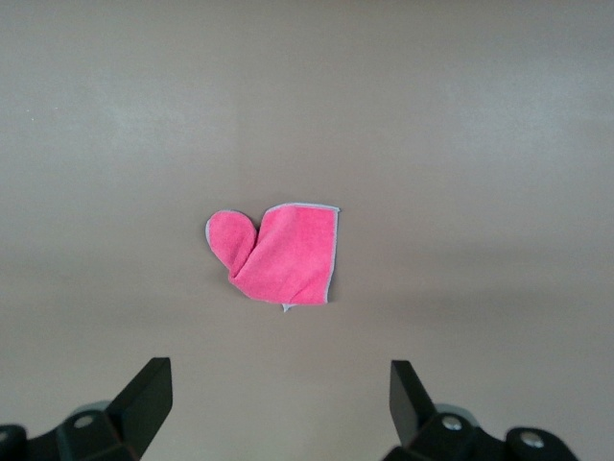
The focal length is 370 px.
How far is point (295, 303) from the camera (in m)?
0.563
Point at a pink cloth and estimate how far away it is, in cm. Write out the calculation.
Position in the image: (282, 264)
Edges: (217, 256), (334, 256)
Apparent span = 334 - 217 = 117 px
Physical span: about 17.2 cm
Distance = focal length * physical span / apparent span = 370 * 17.2 / 117 = 54.4 cm
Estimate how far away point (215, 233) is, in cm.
53.6
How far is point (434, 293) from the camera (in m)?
0.565
